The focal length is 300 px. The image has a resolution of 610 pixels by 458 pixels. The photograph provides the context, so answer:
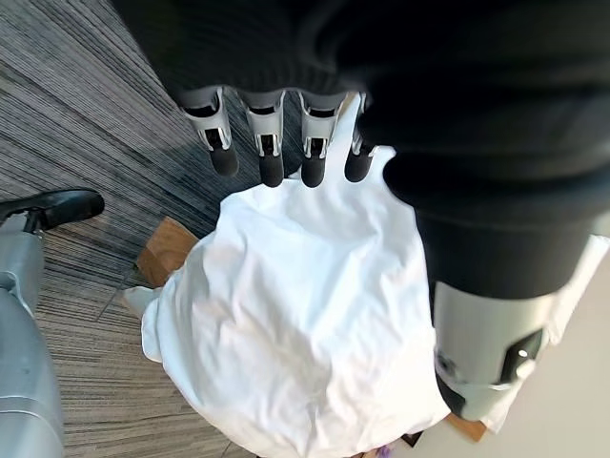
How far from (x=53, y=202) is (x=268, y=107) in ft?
1.964

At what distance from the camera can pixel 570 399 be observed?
4.504 feet

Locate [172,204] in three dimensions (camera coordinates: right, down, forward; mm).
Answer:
(-316, -94, 680)

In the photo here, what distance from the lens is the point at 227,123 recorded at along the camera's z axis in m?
0.143

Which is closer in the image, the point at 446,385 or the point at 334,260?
the point at 446,385

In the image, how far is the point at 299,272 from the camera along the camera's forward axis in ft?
1.239

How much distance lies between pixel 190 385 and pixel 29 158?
46.5 centimetres

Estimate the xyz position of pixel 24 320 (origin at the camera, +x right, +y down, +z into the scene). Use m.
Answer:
(-0.303, 0.079, 0.312)

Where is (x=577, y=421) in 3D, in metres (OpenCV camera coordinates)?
(1.218, 0.804, 1.339)

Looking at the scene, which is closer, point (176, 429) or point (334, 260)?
point (334, 260)

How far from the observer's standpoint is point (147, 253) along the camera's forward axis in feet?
2.206

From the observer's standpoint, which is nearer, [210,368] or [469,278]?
[469,278]

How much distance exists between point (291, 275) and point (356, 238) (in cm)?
10.3

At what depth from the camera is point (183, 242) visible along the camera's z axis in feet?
2.184

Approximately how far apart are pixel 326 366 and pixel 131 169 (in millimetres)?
536

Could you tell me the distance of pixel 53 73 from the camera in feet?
1.538

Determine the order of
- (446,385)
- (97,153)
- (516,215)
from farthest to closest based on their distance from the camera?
(97,153)
(446,385)
(516,215)

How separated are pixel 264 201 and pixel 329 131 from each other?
12.09 inches

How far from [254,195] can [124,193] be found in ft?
1.104

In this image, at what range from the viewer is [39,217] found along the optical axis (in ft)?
1.678

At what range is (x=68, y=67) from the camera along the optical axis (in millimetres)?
476

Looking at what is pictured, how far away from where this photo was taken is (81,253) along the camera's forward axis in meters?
0.607

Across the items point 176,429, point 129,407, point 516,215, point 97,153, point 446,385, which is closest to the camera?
point 516,215
